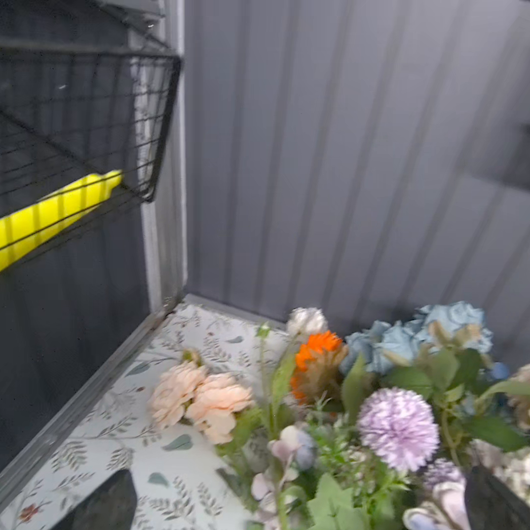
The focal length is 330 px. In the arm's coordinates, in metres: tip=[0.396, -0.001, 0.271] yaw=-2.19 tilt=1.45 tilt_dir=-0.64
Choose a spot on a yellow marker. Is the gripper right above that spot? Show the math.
Yellow marker: at (20, 235)
Spot straight below the gripper: below the image
Error right in the image: about -0.122 m
Error up in the image: about 0.082 m
Image right, in the arm's axes = (cos(yaw), sin(yaw)) = (cos(-2.19), sin(-2.19)) = (-0.580, -0.814)
Image up, in the arm's axes = (-sin(yaw), cos(yaw)) = (0.814, -0.580)
Move = error right * image right + error up * image up = -0.122 * (-0.580, -0.814) + 0.082 * (0.814, -0.580) = (0.138, 0.052) m
Goal = tip + move = (0.396, -0.001) + (0.138, 0.052) = (0.534, 0.051) m
Length of the move = sqrt(0.138^2 + 0.052^2) = 0.147 m
Lined up (within 0.02 m)? 0.147 >= 0.02, so no
